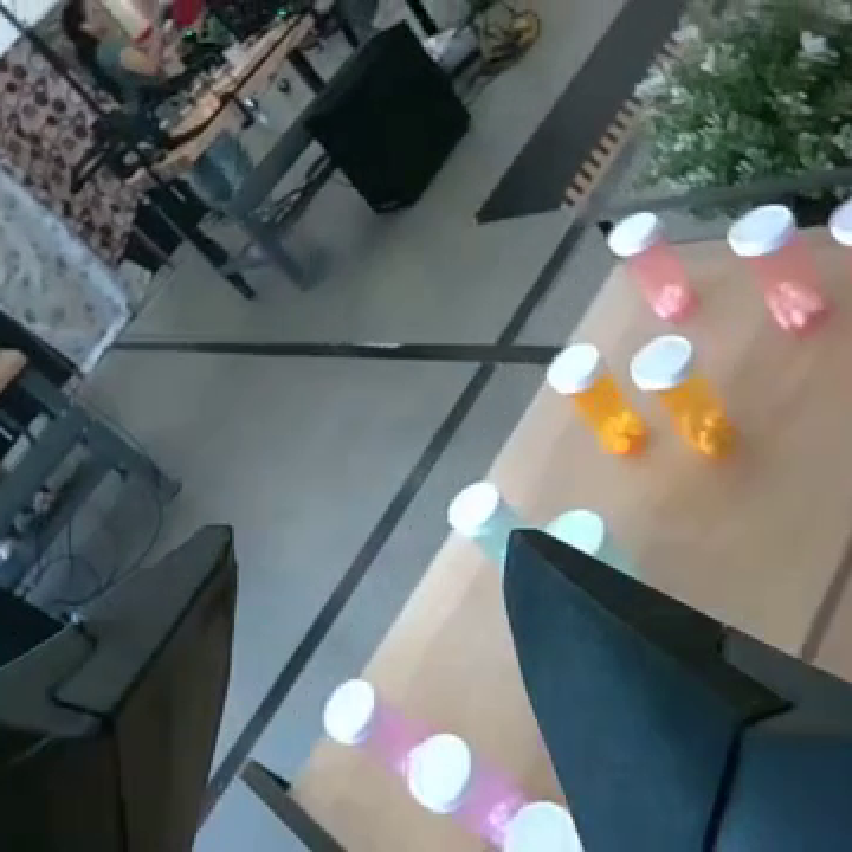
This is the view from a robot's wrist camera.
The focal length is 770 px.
Is the gripper going to be short of the pink bottles at pixel [434, 770] even after moving 90 millimetres in the direction it points?
Yes
How much should the claw move across and up or down to aim at the pink bottles at pixel [434, 770]? Give it in millimeters.
33 millimetres right, then 157 millimetres down
